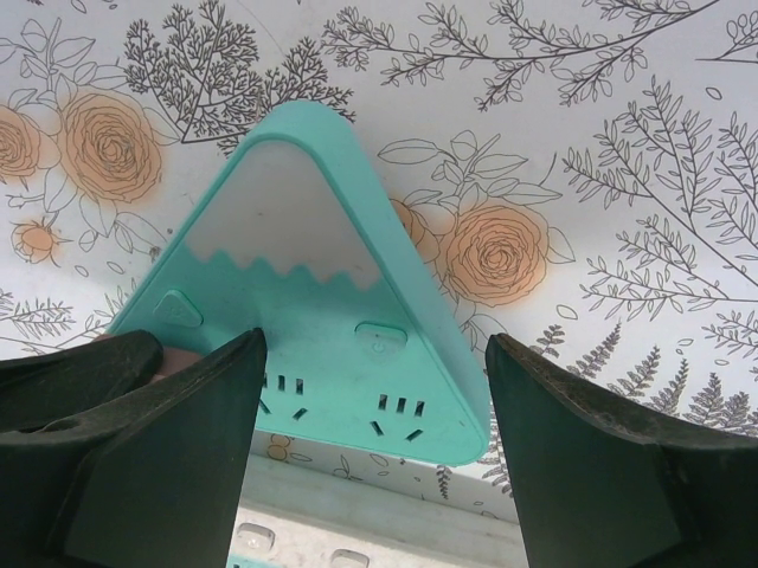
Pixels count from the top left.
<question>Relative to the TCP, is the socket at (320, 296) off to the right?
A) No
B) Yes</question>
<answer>A</answer>
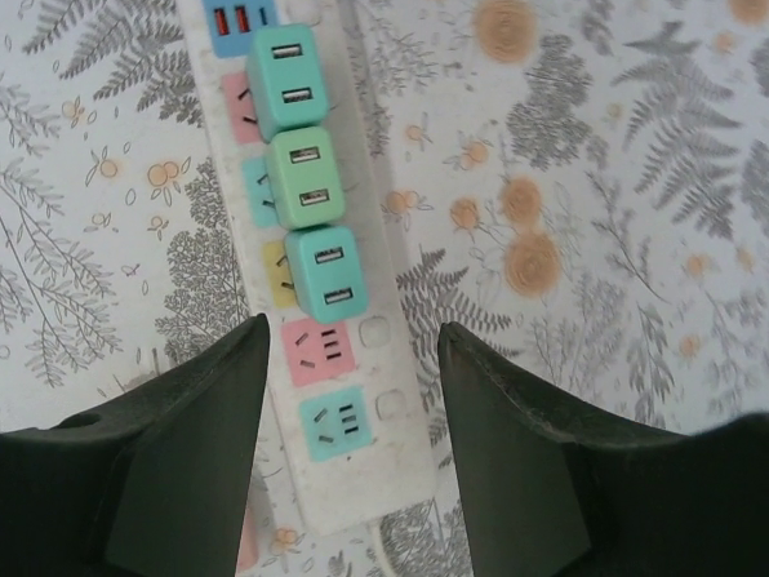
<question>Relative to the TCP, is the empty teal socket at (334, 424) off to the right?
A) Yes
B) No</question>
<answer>B</answer>
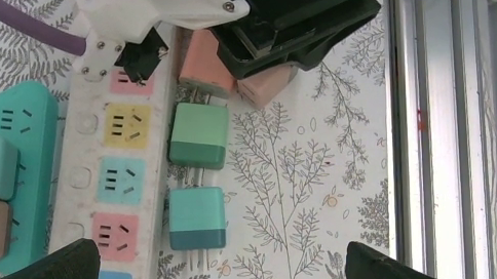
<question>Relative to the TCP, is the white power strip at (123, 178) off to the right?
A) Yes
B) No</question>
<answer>B</answer>
